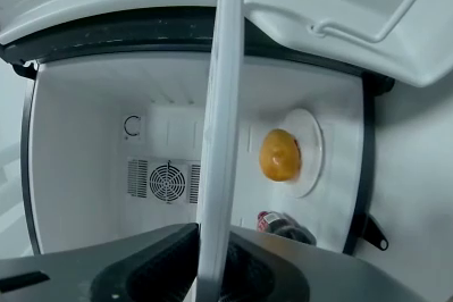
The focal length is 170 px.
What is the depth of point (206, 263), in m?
0.068
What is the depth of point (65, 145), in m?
0.231
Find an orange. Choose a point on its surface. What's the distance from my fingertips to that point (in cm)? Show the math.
Where the fingertips would meet: at (194, 221), depth ≈ 10.7 cm
Orange: at (279, 153), depth ≈ 25.7 cm
Ahead = object depth − fingertip depth = 25.7 − 10.7 = 15.0 cm
Right of the fingertips ≈ 12.5 cm
Down from the fingertips ≈ -3.3 cm
Total distance = √(ahead² + right² + down²) = √(15.0² + 12.5² + (-3.3)²) = 19.8 cm
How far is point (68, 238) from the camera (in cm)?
22.8
